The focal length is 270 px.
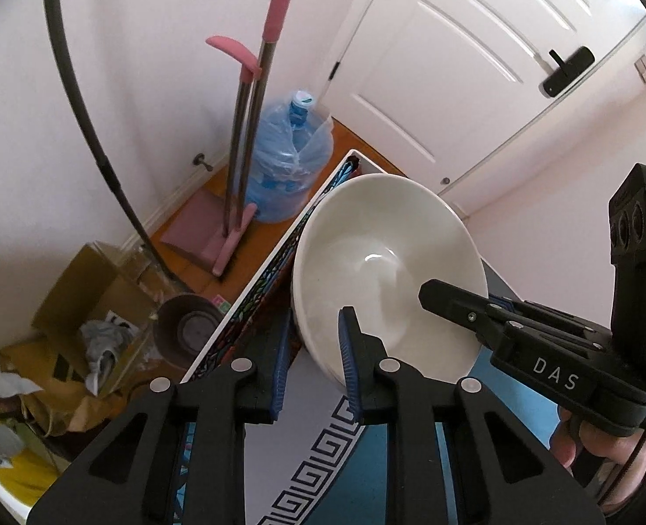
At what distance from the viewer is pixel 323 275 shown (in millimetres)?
149

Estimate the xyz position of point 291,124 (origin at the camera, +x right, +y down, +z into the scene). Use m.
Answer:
(-0.089, -0.394, 0.696)

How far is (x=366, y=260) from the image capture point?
0.166m

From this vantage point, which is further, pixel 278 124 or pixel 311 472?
pixel 278 124

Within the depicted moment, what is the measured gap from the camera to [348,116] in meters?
1.158

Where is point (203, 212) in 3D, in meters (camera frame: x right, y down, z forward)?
(-0.418, -0.174, 0.866)

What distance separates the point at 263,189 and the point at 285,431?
70.6cm

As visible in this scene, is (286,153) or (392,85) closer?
(286,153)

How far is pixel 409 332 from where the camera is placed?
16.2 cm

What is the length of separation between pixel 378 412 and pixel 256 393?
0.115 ft

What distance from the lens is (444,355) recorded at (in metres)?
0.147

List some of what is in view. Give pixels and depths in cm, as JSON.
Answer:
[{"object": "cardboard box", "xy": [92, 302], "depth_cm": 61.8}, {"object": "large white bowl", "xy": [386, 267], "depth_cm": 17.0}]

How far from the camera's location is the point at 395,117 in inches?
40.24

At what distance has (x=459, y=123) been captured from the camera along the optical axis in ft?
2.820

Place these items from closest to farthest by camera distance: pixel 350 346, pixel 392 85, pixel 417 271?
pixel 350 346
pixel 417 271
pixel 392 85

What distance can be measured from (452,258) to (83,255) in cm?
78.2

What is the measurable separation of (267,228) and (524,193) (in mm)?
1053

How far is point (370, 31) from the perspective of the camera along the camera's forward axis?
0.756 meters
